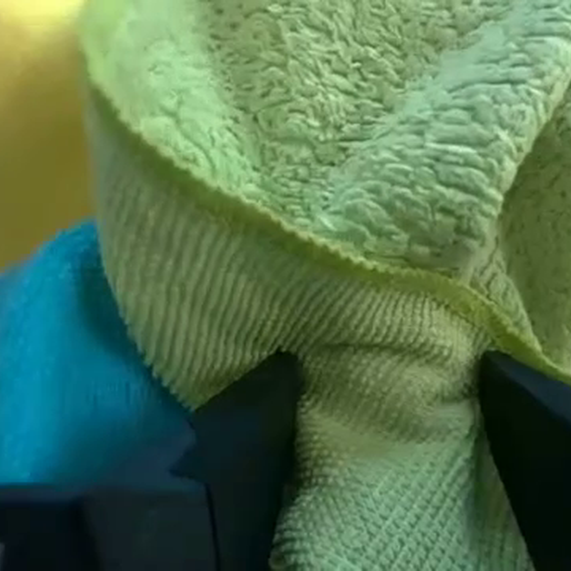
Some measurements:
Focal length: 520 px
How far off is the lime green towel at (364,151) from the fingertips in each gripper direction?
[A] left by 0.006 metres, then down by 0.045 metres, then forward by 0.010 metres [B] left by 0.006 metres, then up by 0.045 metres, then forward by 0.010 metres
B
